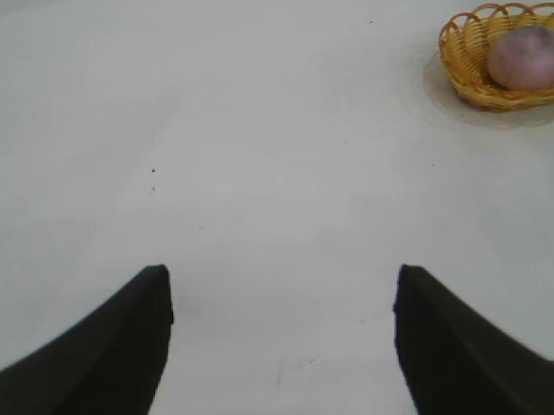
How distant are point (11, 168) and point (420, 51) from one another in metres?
0.42

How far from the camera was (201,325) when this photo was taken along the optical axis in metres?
0.37

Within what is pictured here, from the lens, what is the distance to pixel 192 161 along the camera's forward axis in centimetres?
45.5

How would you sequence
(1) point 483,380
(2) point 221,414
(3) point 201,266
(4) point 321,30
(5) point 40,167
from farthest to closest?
(4) point 321,30
(5) point 40,167
(3) point 201,266
(2) point 221,414
(1) point 483,380

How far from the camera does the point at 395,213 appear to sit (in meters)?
0.41

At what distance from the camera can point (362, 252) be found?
393 mm

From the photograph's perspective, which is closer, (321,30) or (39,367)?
(39,367)

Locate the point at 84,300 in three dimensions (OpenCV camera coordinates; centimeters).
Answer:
(-14.7, 7.1, 38.6)

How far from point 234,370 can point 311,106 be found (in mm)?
260

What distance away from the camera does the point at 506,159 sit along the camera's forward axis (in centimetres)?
43.6

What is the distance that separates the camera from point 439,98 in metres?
0.48

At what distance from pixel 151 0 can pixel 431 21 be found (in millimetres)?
331

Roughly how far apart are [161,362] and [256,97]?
0.41 m

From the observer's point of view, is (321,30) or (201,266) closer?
(201,266)

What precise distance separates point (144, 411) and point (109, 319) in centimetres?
2.7

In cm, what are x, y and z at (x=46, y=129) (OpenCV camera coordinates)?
(-22.4, -7.6, 48.4)

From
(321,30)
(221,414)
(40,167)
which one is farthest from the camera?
(321,30)

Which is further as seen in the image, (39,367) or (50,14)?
(50,14)

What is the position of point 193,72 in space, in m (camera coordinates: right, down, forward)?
(-0.088, -0.144, 0.521)

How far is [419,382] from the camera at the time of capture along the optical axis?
107mm

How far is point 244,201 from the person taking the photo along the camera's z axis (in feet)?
1.40

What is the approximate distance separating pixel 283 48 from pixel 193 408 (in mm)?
372

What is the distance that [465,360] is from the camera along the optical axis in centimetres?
8.4
